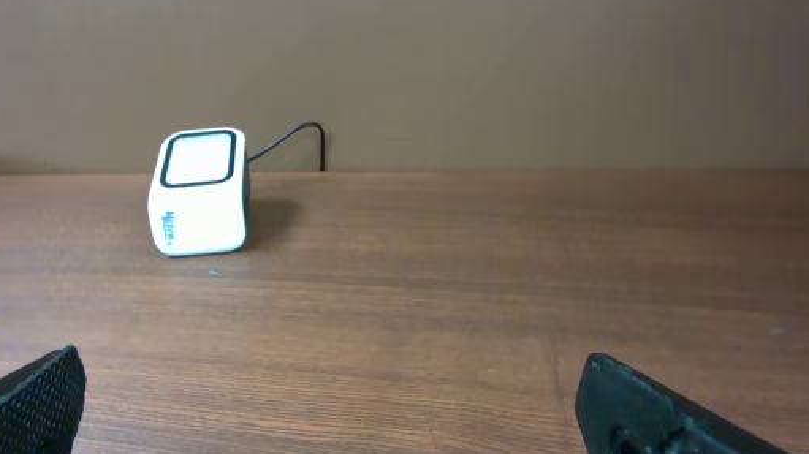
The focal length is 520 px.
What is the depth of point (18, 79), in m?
0.672
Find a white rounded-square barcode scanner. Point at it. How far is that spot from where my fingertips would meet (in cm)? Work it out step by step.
Where the fingertips would meet: at (329, 376), depth ≈ 9.5 cm
White rounded-square barcode scanner: at (200, 190), depth ≈ 48.2 cm
Ahead = object depth − fingertip depth = 48.2 − 9.5 = 38.7 cm
Right of the fingertips ≈ -12.2 cm
Down from the fingertips ≈ -3.3 cm
Straight-line distance = √(ahead² + right² + down²) = √(38.7² + (-12.2)² + (-3.3)²) = 40.7 cm
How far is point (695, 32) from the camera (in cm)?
51.0
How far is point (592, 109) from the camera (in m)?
0.563
